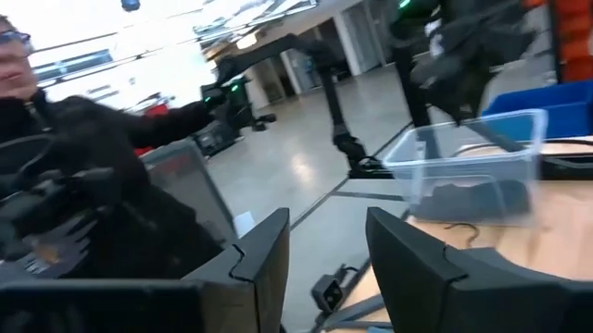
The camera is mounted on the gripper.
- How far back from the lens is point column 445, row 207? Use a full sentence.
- Relative to the camera, point column 445, row 207 sits at a depth of 0.58 m.
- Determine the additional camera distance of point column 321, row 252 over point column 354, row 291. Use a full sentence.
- Measured from the camera, point column 321, row 252 sits behind point column 354, row 291 by 1.65 m.
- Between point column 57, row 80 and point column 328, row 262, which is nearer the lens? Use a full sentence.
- Comparing point column 328, row 262 with point column 57, row 80, the nearer to the camera is point column 328, row 262.
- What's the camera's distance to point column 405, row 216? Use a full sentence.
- The range from the camera to point column 405, row 216 is 0.67 m.
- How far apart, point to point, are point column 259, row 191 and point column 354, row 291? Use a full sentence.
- Between point column 259, row 191 and point column 354, row 291, the distance is 3.31 m.
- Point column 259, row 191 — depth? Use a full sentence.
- Along the camera's viewing axis, point column 259, row 191 is 3.79 m out.
